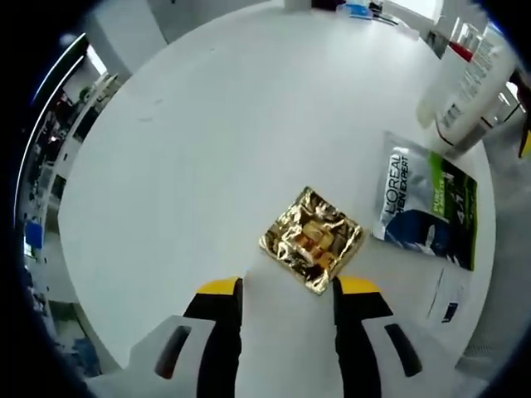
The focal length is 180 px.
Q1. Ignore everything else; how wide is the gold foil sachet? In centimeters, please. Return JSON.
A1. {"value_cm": 6.4}

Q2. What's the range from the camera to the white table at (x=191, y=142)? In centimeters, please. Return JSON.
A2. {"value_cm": 17.6}

